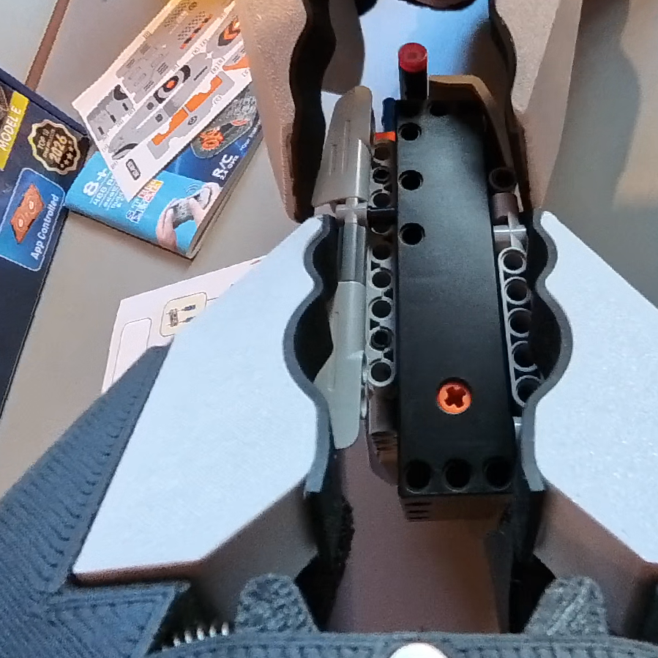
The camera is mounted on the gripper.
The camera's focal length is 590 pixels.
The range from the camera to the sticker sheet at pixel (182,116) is 0.332 metres.
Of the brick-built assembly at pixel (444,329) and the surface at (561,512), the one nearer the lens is the surface at (561,512).
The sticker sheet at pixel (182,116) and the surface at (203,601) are 0.306 metres apart.
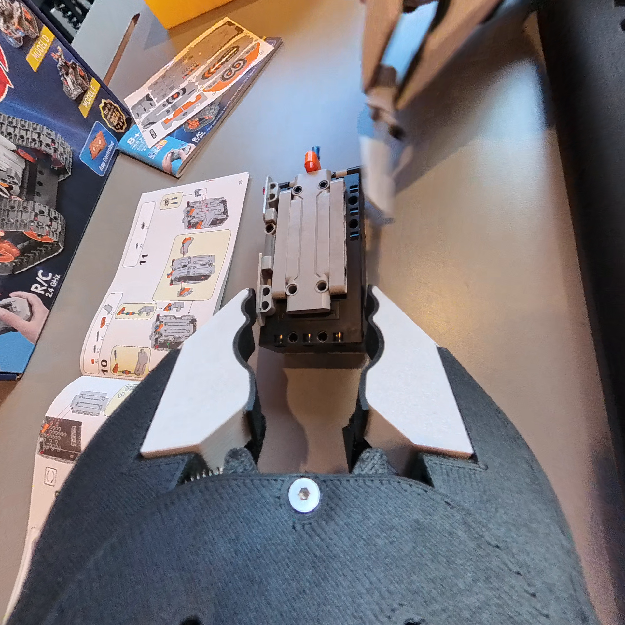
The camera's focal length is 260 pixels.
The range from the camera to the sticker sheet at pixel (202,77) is 0.301 metres.
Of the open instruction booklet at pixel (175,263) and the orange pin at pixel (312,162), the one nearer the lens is the orange pin.
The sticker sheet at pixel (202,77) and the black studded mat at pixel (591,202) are 0.381 metres apart.
